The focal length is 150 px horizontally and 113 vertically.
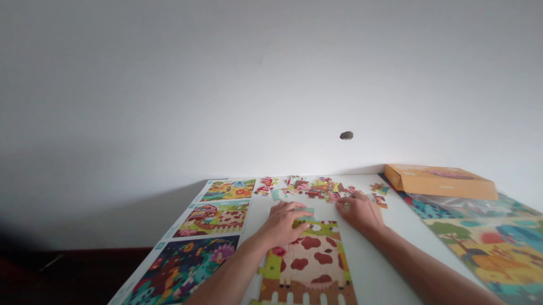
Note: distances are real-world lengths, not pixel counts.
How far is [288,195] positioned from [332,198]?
13.4 centimetres

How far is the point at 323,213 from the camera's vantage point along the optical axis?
386 mm

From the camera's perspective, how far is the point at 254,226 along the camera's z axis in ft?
1.267

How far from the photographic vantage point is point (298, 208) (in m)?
0.408

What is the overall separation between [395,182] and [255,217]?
1.420 feet

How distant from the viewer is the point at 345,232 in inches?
12.99

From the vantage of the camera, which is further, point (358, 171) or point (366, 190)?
point (358, 171)

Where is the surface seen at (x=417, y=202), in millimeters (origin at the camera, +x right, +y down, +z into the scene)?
(409, 190, 361)

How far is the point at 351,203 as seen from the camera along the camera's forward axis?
33.8 centimetres

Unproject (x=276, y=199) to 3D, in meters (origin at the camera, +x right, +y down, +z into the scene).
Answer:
(0.018, 0.187, 0.463)

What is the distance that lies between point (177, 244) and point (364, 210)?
0.423m

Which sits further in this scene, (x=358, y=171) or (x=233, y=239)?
(x=358, y=171)

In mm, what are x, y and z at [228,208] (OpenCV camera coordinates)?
(-115, 207, 458)

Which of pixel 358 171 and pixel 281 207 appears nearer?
pixel 281 207

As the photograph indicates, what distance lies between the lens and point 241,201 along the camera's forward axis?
1.564 ft

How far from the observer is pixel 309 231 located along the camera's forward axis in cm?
34.9

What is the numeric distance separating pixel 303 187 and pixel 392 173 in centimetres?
30.1

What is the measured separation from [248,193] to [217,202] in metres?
0.091

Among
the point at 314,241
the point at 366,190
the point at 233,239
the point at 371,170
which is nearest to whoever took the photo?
the point at 314,241

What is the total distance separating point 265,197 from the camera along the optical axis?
479mm

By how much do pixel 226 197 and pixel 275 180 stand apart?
0.170 m

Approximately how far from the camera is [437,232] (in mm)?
288

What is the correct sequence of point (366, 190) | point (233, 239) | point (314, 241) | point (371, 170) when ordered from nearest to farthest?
point (314, 241)
point (233, 239)
point (366, 190)
point (371, 170)
